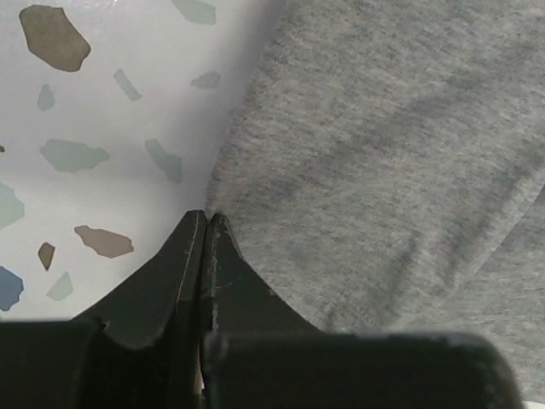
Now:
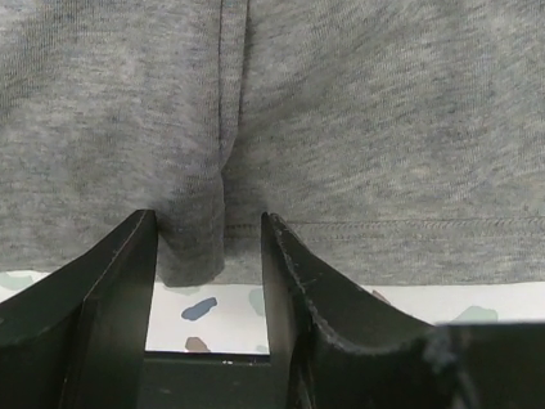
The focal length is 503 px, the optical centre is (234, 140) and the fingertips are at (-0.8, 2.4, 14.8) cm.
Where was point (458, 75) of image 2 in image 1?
out of view
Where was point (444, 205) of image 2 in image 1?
[534, 350]
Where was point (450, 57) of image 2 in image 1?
out of view
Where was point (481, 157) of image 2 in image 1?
out of view
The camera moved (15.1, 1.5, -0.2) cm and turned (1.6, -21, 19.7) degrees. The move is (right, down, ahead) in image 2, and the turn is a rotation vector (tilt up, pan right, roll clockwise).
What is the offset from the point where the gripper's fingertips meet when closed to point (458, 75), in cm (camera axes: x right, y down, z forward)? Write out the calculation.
Same point in image 1: out of view, so can't triangulate
Estimated depth ≈ 13.1 cm
Right of the camera = (x − centre x) × depth / focal length = (458 − 234) × 13.1 / 503 = 5.8 cm
Down from the camera = (y − centre y) × depth / focal length = (75 − 140) × 13.1 / 503 = -1.7 cm
Offset = (right, down, depth) − fingertips = (5.8, -1.7, 13.1) − (-0.8, 2.4, 14.8) = (6.6, -4.1, -1.7) cm
If I closed now, would that point be between the fingertips? no
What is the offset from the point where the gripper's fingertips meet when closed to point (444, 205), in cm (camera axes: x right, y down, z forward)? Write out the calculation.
Same point in image 1: (534, 350)
Lens distortion: small
Corrected for the turn = (534, 350) rotated by (-1.6, 21, -19.7) degrees = (973, 256)
Shift in x = 973 − 444 = 529 px
Pixels from centre = 973 − 234 = 739 px
Depth = (focal length × move right − pixels from centre × move ahead) / shift = (503 × 15.1 − 739 × (-0.2)) / 529 = (7595.3 − (-147.8)) / 529 = 7743.1 / 529 = 14.6 cm
Right of the camera = (x − centre x) × depth / focal length = (444 − 234) × 14.6 / 503 = 6.1 cm
Down from the camera = (y − centre y) × depth / focal length = (205 − 140) × 14.6 / 503 = 1.9 cm
Offset = (right, down, depth) − fingertips = (6.1, 1.9, 14.6) − (-0.8, 2.4, 14.8) = (6.9, -0.5, -0.2) cm
If I closed now, would that point be between the fingertips? no
